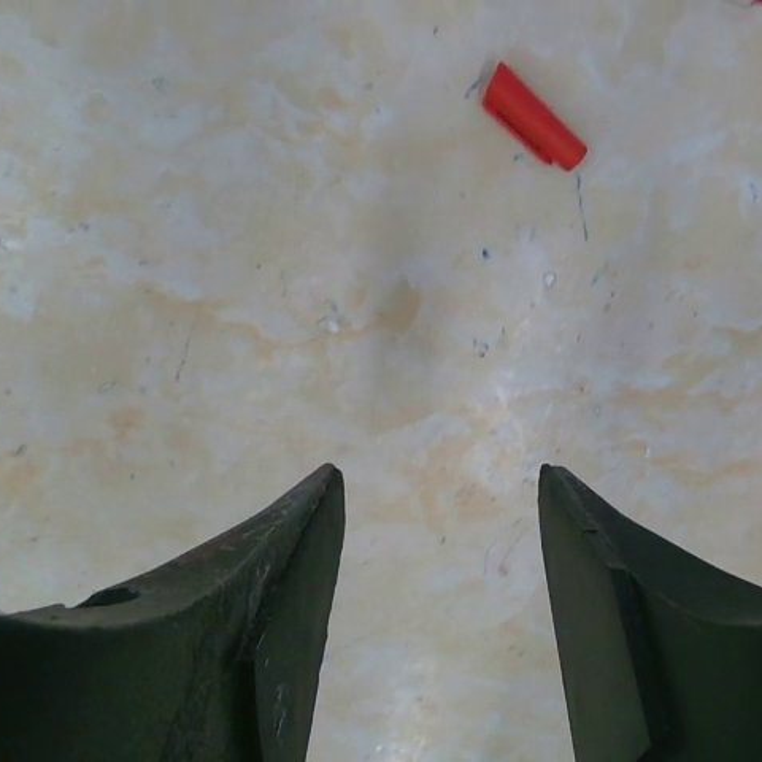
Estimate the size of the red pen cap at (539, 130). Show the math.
Real span ≈ 4.0 cm
Edge pixels: (490, 81), (574, 166)
Span in pixels = √((574 - 490)² + (166 - 81)²) = 120 px
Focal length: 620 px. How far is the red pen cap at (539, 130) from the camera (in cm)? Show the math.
Distance from the camera = focal length · real span / span in pixels = 620 · 4.0 / 120 = 20.7 cm
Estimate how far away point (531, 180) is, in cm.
22.3
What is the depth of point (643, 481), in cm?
26.2
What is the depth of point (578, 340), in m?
0.242
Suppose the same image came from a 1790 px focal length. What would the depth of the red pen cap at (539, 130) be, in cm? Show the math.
Distance from the camera = focal length · real span / span in pixels = 1790 · 4.0 / 120 = 59.7 cm
